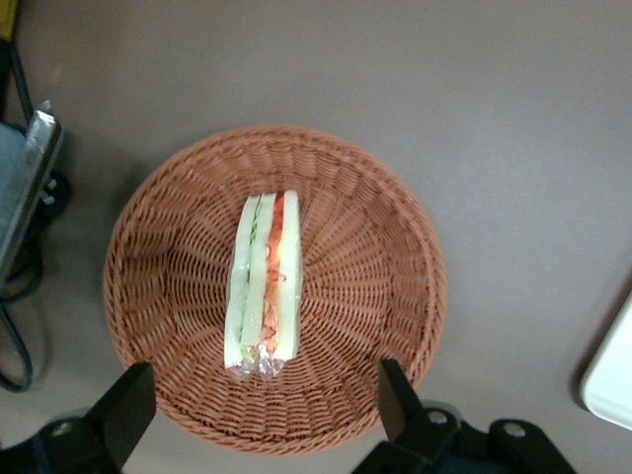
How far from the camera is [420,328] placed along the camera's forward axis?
1.103 feet

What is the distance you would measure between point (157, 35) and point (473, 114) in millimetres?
297

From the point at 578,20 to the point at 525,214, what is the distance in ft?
0.582

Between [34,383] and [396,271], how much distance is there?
389mm

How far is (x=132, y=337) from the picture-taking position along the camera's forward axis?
339mm

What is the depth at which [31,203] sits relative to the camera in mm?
298

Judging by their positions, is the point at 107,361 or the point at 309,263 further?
the point at 107,361

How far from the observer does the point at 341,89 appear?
0.351m

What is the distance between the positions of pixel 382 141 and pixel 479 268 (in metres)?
0.156

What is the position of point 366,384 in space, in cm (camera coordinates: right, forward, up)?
(4.6, 36.5, -13.6)

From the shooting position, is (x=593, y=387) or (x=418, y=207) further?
(x=593, y=387)

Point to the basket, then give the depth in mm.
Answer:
(375, 268), 364 mm

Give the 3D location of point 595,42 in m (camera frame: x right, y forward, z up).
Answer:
(0.250, 0.345, 0.180)

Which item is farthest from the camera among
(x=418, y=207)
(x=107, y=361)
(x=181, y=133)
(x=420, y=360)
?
(x=107, y=361)

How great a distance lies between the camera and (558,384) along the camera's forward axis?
0.397m

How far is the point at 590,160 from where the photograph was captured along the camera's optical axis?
0.361 meters

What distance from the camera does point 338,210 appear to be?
0.354 meters

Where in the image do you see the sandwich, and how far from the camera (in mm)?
(264, 290), 282 mm

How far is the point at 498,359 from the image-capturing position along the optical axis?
39.3 centimetres
